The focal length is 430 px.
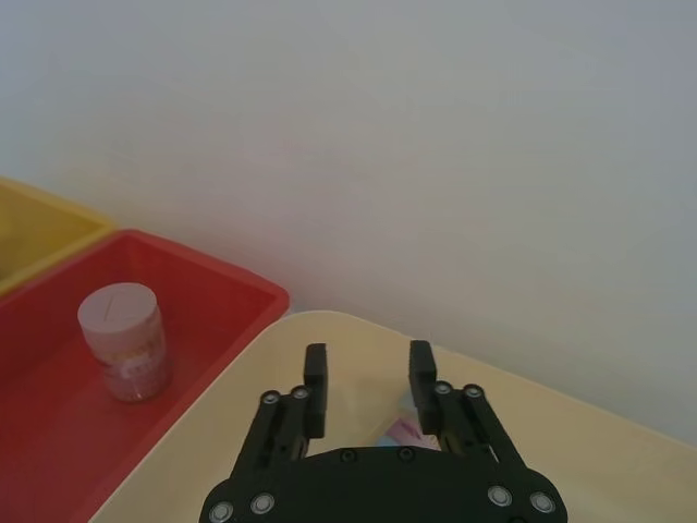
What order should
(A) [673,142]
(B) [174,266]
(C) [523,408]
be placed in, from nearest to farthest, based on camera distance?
(A) [673,142] < (C) [523,408] < (B) [174,266]

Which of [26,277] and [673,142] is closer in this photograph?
[673,142]

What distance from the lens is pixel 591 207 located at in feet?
0.892

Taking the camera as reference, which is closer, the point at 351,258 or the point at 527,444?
the point at 527,444

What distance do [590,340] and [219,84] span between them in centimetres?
35.0

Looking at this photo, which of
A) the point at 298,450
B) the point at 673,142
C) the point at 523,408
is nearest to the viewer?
the point at 298,450

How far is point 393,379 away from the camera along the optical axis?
318 millimetres

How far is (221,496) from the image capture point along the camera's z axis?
100mm

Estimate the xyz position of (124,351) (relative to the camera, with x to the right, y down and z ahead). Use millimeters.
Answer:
(-150, 60, 282)

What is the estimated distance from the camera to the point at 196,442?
23.4cm

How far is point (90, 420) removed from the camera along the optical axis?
0.299 meters

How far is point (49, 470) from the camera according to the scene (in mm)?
272

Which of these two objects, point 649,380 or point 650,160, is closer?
point 650,160

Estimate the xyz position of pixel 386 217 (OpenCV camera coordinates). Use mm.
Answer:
(28, -35, 340)

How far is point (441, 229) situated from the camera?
326 millimetres

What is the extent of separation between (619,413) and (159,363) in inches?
14.27

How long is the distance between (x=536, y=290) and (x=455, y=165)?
0.370 feet

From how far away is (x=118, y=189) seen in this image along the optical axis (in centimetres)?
43.7

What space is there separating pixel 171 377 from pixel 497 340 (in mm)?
263

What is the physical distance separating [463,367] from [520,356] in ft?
0.308

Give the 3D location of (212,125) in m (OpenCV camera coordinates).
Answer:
(-0.116, -0.114, 0.359)

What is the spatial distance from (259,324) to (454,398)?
0.183m

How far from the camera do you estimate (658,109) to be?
23.1cm
